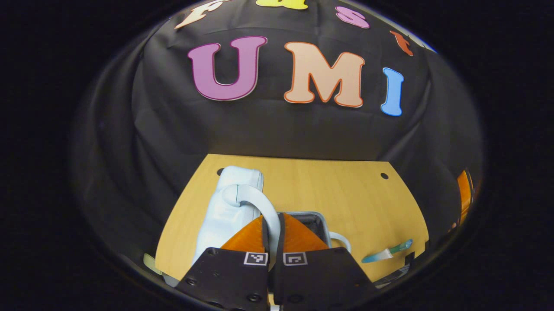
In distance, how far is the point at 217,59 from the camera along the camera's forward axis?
8.22 inches
